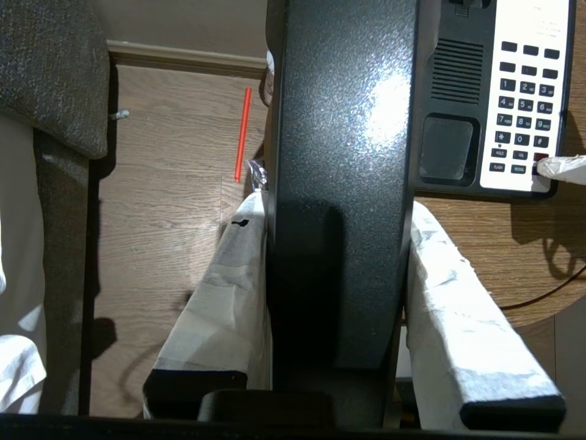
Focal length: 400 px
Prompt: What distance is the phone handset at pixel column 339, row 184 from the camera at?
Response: roughly 0.101m

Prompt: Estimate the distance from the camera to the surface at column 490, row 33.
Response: roughly 0.336m

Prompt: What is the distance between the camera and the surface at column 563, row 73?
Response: roughly 0.351m

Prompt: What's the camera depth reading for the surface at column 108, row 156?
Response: roughly 0.886m

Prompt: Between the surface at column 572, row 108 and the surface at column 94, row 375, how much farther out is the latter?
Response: roughly 0.442m

